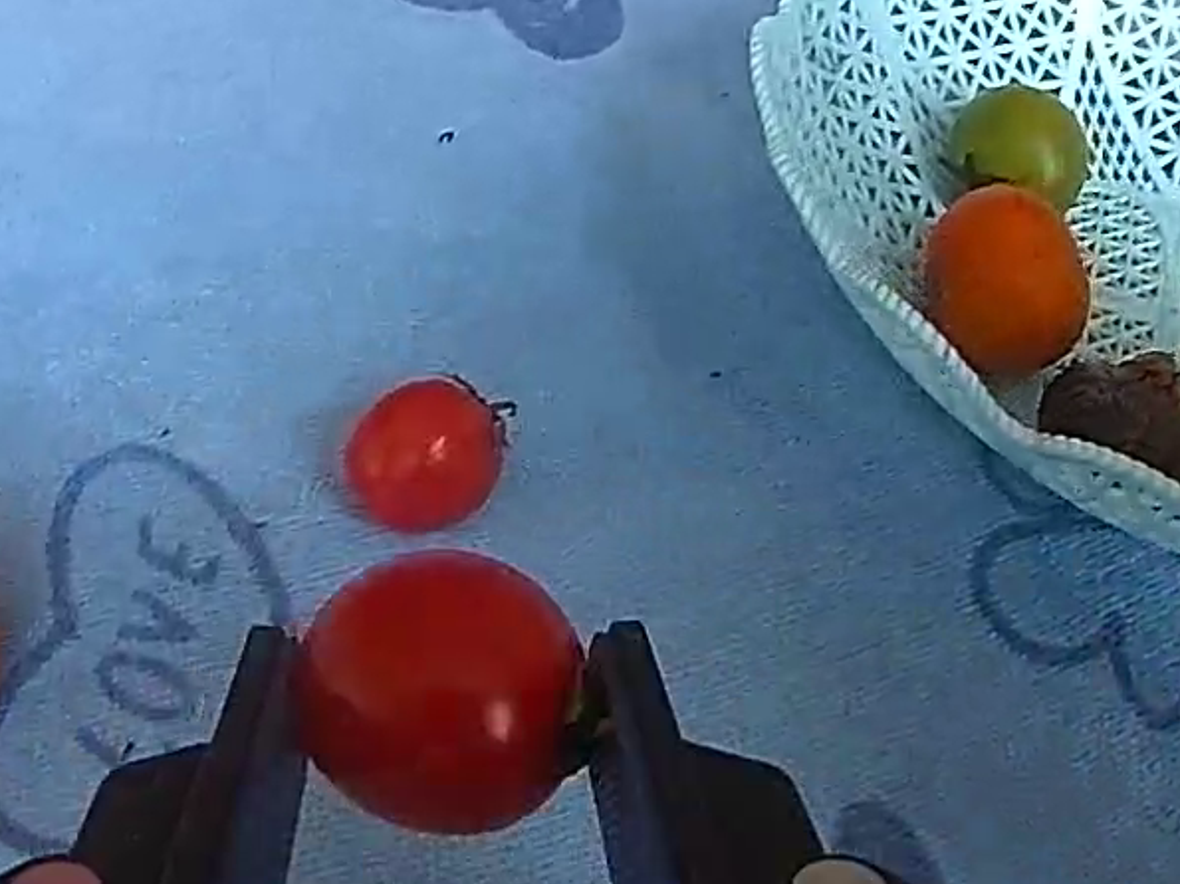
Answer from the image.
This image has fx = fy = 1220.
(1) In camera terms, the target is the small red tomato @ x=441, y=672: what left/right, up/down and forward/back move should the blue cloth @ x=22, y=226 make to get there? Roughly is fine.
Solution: Right: 99 millimetres, then down: 58 millimetres, then back: 164 millimetres
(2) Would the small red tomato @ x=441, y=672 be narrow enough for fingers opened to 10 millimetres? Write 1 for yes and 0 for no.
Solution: 0
